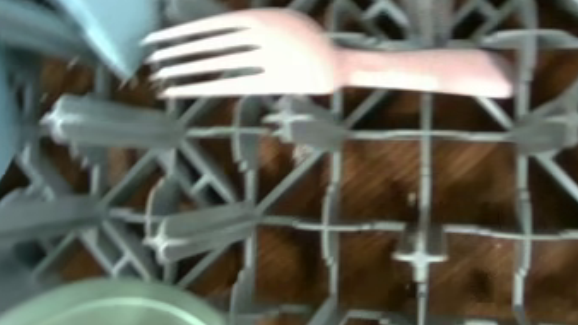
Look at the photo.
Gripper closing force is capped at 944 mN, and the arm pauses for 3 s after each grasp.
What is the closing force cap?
The gripper's closing force is capped at 944 mN.
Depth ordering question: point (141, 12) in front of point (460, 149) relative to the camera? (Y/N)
Y
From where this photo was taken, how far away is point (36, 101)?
Somewhere near 26.9cm.
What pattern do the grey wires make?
The grey wires form a crisscrossing grid with some diagonal bars.
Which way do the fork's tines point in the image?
To the left
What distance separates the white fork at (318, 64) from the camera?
Maybe 15.0cm.
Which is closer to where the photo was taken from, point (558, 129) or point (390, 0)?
Point (558, 129) is nearer the lens.
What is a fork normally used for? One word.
Eating
